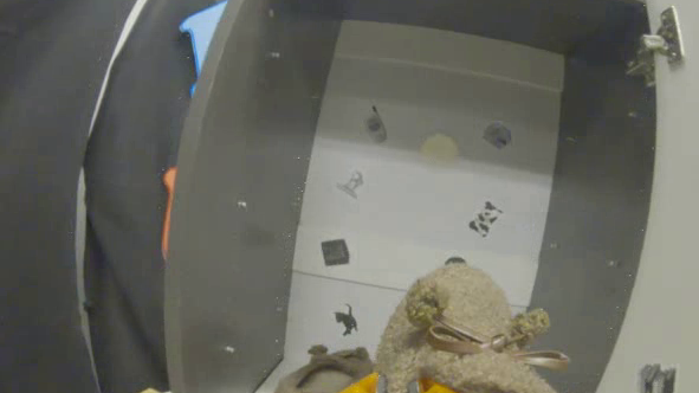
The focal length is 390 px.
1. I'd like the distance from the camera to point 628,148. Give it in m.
0.286 m
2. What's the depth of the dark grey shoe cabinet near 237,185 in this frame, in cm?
34.2 cm
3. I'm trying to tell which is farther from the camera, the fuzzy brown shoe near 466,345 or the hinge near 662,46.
the hinge
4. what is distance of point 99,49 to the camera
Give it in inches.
32.5 in
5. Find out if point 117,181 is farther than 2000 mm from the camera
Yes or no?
no
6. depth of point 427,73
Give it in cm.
54.1 cm
